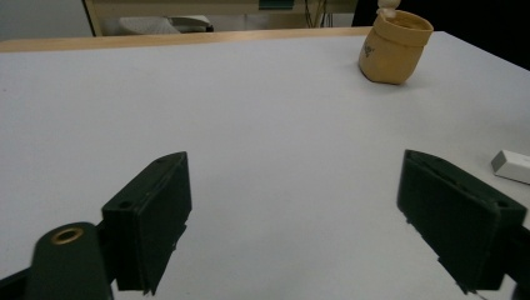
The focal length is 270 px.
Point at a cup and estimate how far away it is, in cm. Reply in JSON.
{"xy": [395, 48], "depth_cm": 33.4}
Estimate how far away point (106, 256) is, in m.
0.06
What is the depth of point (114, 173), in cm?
20.8
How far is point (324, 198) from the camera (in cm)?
21.4
